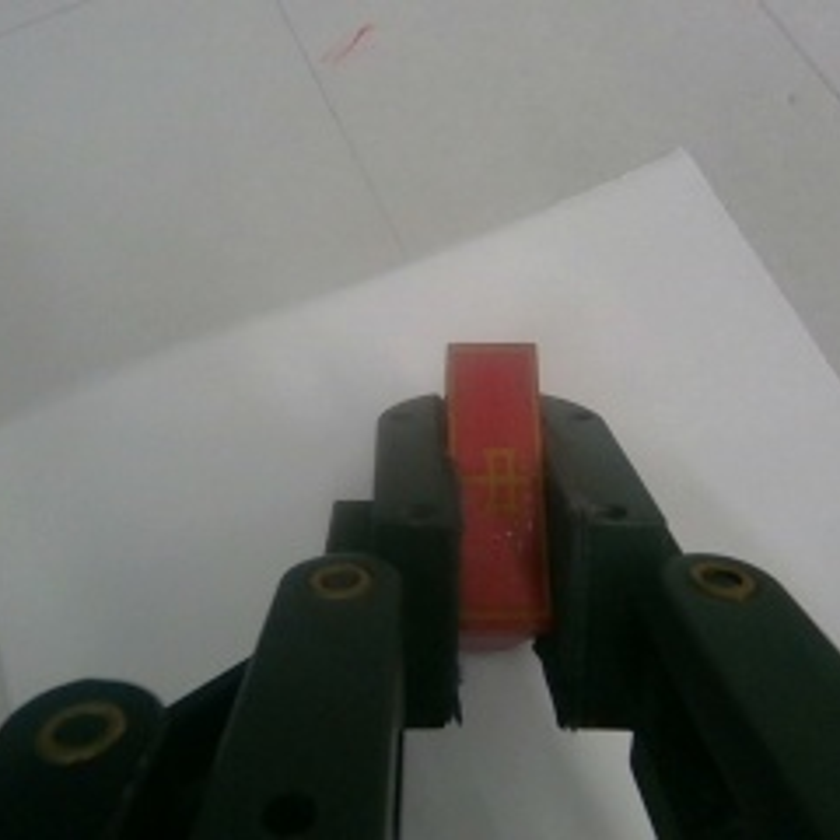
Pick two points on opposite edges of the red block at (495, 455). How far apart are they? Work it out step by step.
Physical span ≈ 3.7 cm
Edges: (490, 343), (505, 647)
Span in the image = √((505 − 490)² + (647 − 343)²) = 304 px
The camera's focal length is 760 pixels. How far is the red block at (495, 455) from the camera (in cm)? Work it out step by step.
Depth = focal length × physical span / span in the image = 760 × 3.7 / 304 = 9.2 cm
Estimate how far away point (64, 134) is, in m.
0.16
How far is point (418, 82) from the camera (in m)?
0.16
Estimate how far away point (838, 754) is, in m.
0.05
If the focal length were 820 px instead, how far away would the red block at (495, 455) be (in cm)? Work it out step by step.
Depth = focal length × physical span / span in the image = 820 × 3.7 / 304 = 10.0 cm
